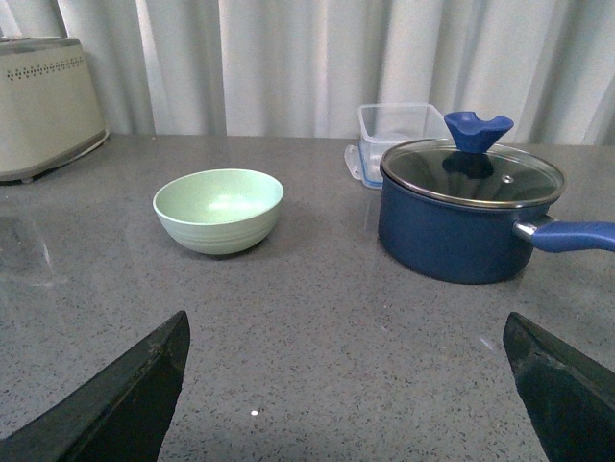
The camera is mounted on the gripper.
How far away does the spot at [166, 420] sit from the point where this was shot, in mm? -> 87 millimetres
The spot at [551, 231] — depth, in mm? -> 290 millimetres
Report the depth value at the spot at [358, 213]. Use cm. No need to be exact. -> 48 centimetres
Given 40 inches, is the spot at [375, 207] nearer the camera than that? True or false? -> true
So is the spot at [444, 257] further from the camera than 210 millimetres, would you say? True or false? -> true
